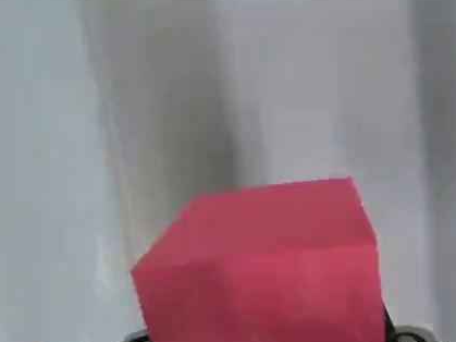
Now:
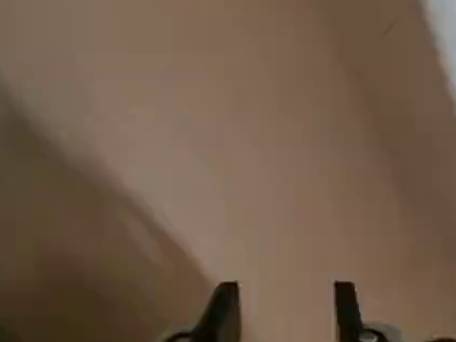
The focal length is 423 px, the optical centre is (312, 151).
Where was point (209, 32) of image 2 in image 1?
out of view
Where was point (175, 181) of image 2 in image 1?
out of view
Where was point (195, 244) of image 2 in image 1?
out of view
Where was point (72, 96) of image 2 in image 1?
out of view
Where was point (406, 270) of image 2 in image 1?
out of view
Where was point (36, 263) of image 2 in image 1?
out of view
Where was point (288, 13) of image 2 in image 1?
out of view
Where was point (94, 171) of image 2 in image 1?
out of view
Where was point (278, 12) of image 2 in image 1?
out of view
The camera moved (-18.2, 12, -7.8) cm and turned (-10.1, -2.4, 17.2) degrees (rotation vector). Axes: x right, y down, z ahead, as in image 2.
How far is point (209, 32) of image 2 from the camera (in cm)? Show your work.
Same point in image 1: out of view, so can't triangulate
Depth: about 32.1 cm
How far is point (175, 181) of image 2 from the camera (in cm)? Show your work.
Same point in image 1: out of view, so can't triangulate
Depth: about 36.1 cm
